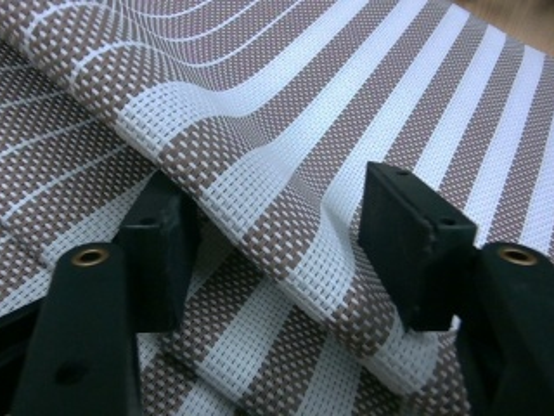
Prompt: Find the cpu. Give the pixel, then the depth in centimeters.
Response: No cpu in view, so I can't say.

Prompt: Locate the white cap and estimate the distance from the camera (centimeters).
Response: I don't see a white cap.

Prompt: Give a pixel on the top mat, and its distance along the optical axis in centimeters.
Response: [298, 156], 12.6 cm

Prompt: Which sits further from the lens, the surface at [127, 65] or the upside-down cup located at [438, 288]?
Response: I'd need a view that shows the upside-down cup, and this one doesn't.

